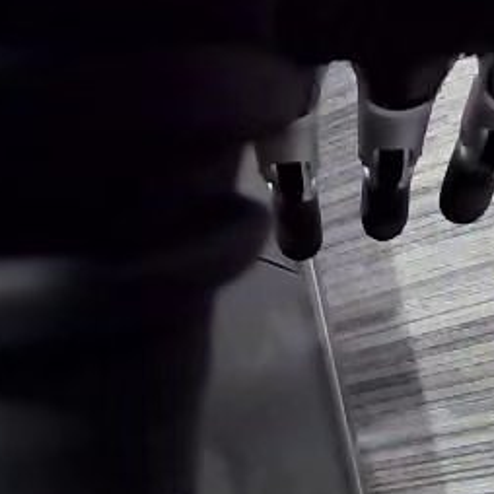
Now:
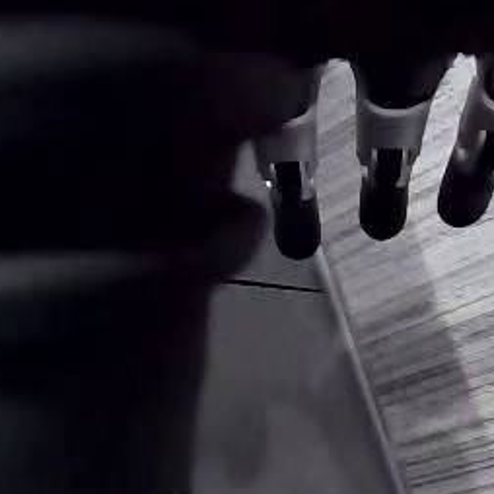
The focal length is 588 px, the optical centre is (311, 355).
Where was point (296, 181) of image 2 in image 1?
on the gripper
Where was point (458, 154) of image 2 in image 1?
on the gripper
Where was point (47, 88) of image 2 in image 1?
on the gripper
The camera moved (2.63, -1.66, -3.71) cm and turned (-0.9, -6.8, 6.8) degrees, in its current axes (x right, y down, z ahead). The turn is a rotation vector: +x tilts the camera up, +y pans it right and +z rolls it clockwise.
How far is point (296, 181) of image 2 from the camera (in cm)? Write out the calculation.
Match in image 1: it moves with the camera, so can't triangulate
Depth by eye ≈ 14.4 cm
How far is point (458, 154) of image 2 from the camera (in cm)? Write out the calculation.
Match in image 1: it moves with the camera, so can't triangulate
Depth by eye ≈ 14.4 cm
